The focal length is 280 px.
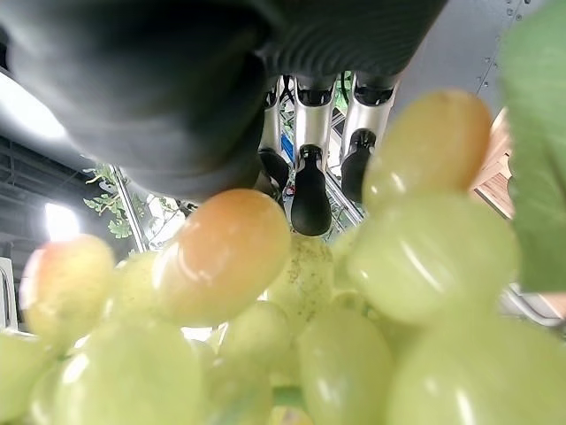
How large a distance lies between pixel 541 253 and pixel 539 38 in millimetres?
54

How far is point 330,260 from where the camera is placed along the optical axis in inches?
3.30

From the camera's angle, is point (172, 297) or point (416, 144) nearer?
point (416, 144)

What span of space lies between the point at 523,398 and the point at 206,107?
9.2 cm

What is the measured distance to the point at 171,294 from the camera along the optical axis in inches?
4.21

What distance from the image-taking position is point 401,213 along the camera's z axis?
0.183 ft

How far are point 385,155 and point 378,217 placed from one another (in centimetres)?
1.7

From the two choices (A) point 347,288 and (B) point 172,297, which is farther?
(B) point 172,297

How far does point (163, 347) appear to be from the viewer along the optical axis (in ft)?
0.222

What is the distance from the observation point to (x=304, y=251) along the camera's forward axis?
0.094 metres

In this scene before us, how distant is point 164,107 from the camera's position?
0.061 metres

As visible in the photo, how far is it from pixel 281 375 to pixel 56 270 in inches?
4.06

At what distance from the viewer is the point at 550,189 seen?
0.067 m

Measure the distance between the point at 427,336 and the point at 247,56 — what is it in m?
0.079

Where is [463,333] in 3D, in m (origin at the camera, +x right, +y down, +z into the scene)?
(0.046, 0.025, 0.067)

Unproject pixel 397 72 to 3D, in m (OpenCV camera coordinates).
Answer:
(0.039, -0.048, 0.086)

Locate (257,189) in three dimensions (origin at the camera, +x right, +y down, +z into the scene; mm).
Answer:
(-5, -16, 115)

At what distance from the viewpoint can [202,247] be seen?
4.09 inches

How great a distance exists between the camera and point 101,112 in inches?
2.44

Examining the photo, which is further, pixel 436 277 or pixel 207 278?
pixel 207 278

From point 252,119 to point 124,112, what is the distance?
34mm
